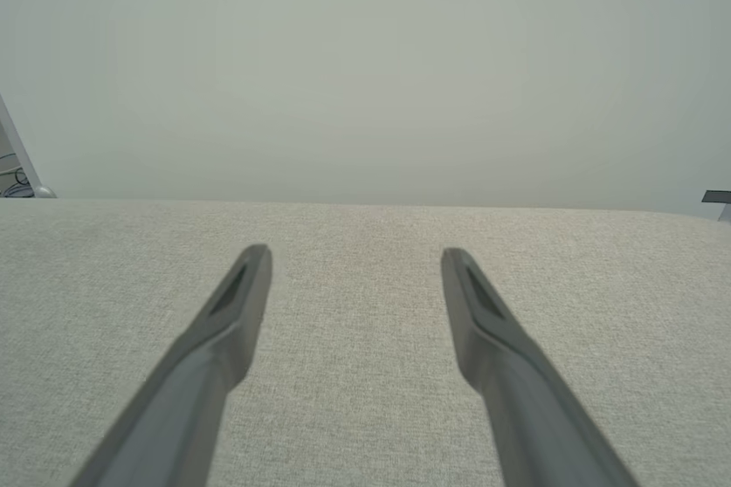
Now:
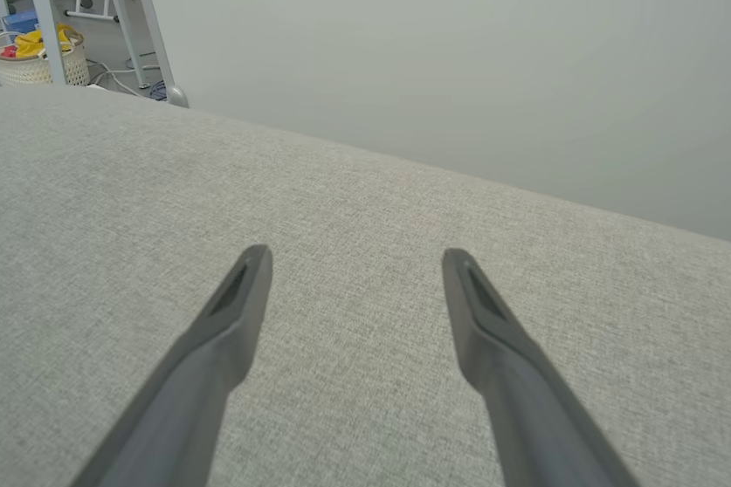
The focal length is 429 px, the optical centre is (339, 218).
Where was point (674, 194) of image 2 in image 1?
[426, 189]
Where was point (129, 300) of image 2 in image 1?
[84, 307]
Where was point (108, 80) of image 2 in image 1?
out of view
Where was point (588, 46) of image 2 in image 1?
[348, 110]
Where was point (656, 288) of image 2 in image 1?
[377, 233]
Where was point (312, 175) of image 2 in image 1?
[182, 221]
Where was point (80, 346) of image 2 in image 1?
[63, 334]
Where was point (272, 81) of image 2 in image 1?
[136, 166]
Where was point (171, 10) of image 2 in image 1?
[32, 123]
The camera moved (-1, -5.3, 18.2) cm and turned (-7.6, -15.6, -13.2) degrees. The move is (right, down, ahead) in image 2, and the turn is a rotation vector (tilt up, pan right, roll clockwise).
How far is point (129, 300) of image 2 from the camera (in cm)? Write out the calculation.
Same point in image 1: (84, 307)
Lens distortion: small
Without the rotation = (84, 307) rotated by (7.6, 15.6, 13.2) degrees = (219, 202)
Shift in y = 202 - 300 = -98 px
Pixels from centre = 202 - 218 = -16 px
Depth = (focal length × move down - pixels from centre × move ahead) / shift = (429 × (-5.3) - (-16) × 18.2) / (-98) = (-2273.7 - (-291.2)) / (-98) = -1982.5 / (-98) = 20.2 cm
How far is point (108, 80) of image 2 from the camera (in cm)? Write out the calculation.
Same point in image 1: out of view, so can't triangulate
Depth ≈ 146.9 cm
